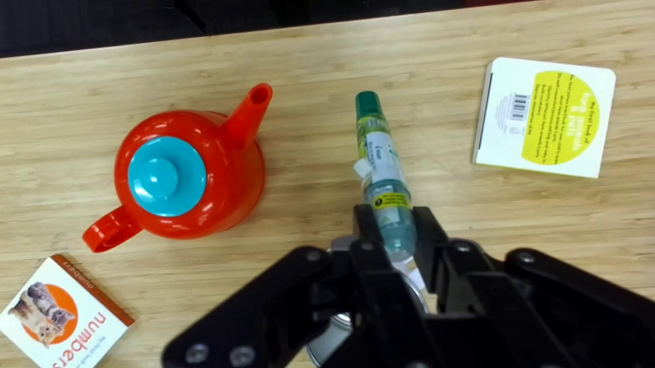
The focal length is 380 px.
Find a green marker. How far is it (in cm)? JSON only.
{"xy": [381, 156], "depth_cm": 18.5}
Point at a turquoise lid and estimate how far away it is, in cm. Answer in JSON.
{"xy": [177, 177], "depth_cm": 25.6}
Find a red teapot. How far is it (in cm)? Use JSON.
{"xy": [225, 178], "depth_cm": 27.6}
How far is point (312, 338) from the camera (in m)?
0.12
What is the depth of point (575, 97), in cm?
31.5
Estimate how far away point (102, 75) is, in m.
0.35
